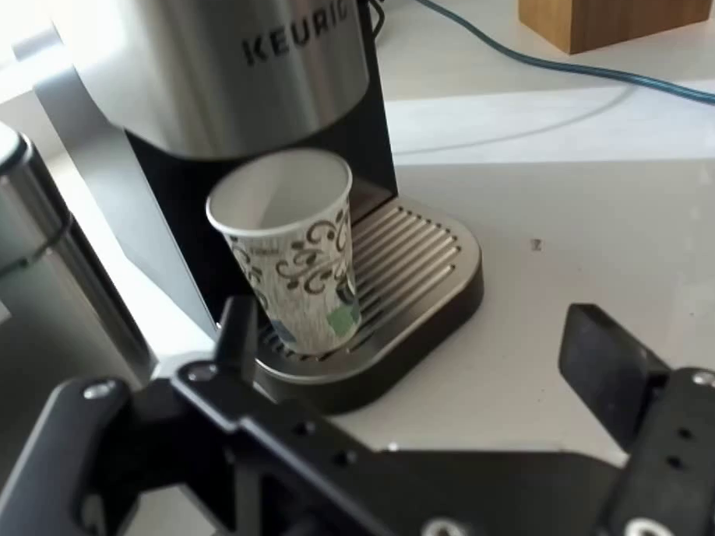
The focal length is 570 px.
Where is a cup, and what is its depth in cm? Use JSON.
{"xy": [277, 202], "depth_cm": 36.3}
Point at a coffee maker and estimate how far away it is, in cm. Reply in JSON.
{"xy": [222, 74], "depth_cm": 25.3}
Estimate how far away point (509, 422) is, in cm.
35.8
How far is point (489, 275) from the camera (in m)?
0.462
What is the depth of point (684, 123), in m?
0.560
